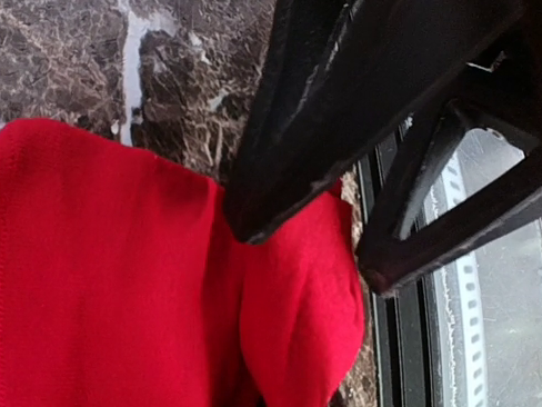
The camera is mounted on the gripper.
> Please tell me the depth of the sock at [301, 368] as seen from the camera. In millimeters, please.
74 millimeters
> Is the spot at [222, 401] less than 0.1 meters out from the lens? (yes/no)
yes
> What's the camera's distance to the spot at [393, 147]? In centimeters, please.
18.7 centimeters
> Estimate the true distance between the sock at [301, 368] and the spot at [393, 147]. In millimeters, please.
141 millimeters
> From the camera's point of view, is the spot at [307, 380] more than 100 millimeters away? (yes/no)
no
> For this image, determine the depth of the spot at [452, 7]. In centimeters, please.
4.3 centimeters
